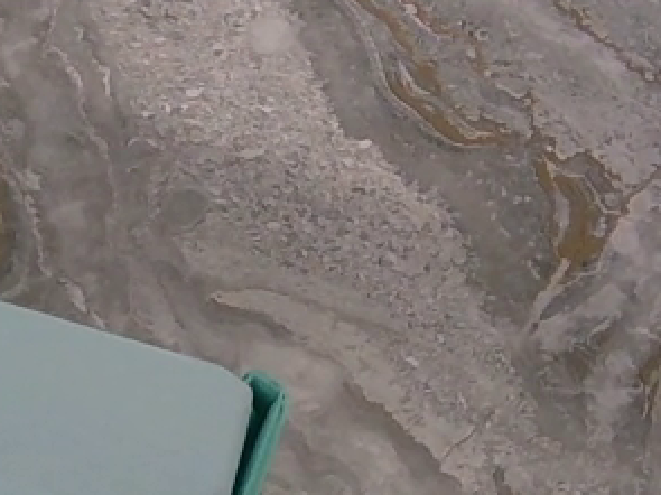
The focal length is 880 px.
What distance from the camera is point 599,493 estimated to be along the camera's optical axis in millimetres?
220

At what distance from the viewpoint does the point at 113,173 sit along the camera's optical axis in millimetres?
224

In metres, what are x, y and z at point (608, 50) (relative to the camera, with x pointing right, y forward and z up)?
(0.073, 0.255, 0.053)

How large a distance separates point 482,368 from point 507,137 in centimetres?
6.2

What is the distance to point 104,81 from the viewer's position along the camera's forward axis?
0.758 feet

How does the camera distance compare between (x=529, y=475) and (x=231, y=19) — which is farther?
(x=231, y=19)

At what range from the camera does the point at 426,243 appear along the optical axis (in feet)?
0.759

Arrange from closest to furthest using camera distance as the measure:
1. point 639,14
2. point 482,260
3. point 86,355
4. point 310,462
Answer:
point 86,355
point 310,462
point 482,260
point 639,14

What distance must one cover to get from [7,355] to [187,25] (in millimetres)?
157

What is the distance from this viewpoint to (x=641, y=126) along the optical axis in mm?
250

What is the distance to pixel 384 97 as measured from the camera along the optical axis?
0.241 meters

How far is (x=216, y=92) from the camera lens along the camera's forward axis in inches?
9.24

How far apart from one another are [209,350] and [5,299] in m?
0.053

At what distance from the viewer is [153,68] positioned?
23.4 cm

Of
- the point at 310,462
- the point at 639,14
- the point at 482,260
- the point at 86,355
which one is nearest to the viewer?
the point at 86,355

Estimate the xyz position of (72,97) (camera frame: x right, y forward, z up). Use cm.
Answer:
(-6.8, 22.8, 4.0)

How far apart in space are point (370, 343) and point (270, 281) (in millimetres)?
30

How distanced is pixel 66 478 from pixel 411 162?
0.161m

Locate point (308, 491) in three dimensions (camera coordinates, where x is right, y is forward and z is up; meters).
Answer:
(-0.005, 0.209, -0.059)

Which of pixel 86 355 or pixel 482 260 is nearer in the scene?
pixel 86 355

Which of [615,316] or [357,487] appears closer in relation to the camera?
[357,487]

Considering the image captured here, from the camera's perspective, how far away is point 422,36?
9.78 inches

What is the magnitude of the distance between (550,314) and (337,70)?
84 millimetres
